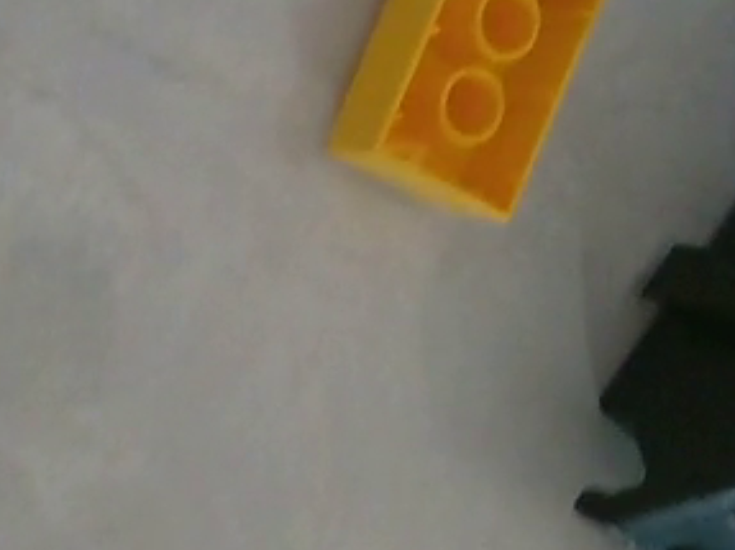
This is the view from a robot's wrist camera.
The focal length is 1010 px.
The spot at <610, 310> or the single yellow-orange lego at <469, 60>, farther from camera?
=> the spot at <610, 310>
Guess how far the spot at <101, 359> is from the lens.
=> 18.2 cm
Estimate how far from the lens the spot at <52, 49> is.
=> 17.1 cm
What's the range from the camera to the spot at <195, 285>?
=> 18.9 cm
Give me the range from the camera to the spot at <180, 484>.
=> 19.3 cm
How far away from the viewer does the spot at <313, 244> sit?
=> 20.0 cm
